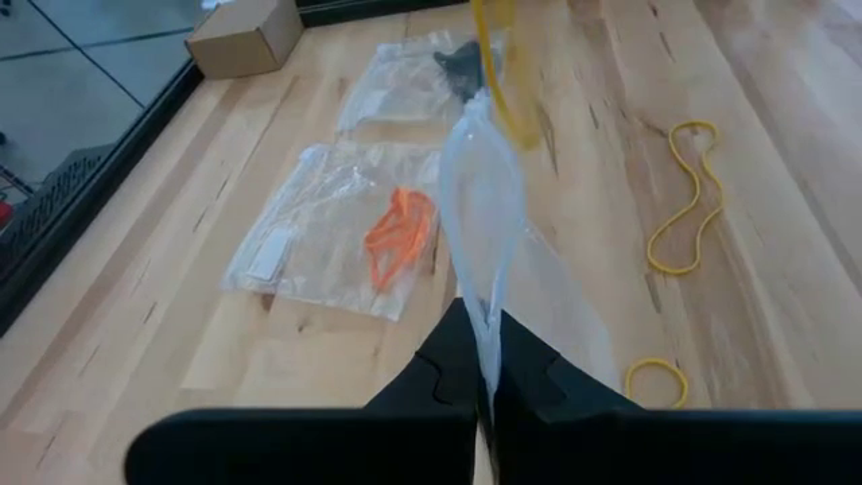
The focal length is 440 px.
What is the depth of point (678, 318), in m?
0.24
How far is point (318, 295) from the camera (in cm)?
30.3
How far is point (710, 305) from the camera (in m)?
0.25
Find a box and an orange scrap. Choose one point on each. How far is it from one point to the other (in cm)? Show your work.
Box: at (240, 45), depth: about 51.0 cm
Orange scrap: at (396, 237), depth: about 31.9 cm
Offset in the image plane: about 30.6 cm
Depth offset = 51.0 - 31.9 = 19.1 cm
Distance = sqrt(offset in the image plane^2 + depth offset^2) = sqrt(30.6^2 + 19.1^2) = 36.1 cm
